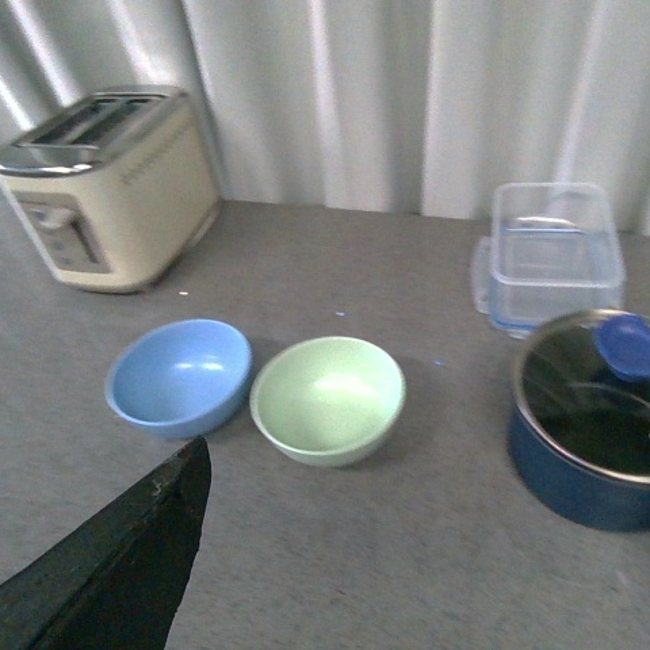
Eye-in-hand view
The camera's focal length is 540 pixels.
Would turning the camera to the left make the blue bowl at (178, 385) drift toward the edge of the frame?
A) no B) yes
A
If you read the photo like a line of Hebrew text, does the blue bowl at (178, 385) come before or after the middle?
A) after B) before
A
